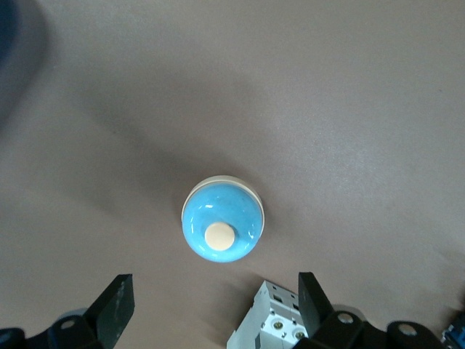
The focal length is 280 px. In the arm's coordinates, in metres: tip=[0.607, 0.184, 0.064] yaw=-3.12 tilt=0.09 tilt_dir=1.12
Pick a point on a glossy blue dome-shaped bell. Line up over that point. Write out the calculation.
Glossy blue dome-shaped bell: at (223, 216)
Where the gripper would land: (219, 254)
Error right in the picture ≈ 0.003 m
Error up in the picture ≈ 0.027 m
Picture right, in the arm's axes = (cos(yaw), sin(yaw)) = (cos(-3.12), sin(-3.12)) = (-1.000, -0.022)
Picture up, in the arm's axes = (-sin(yaw), cos(yaw)) = (0.022, -1.000)
Move = error right × picture right + error up × picture up = 0.003 × (-1.000, -0.022) + 0.027 × (0.022, -1.000) = (-0.002, -0.027) m
Goal = tip + move = (0.607, 0.184) + (-0.002, -0.027) = (0.605, 0.157) m
Length of the move = √((-0.002)² + (-0.027)²) = 0.027 m
Lined up to begin with (within 0.02 m)? 0.027 ≥ 0.02, so no
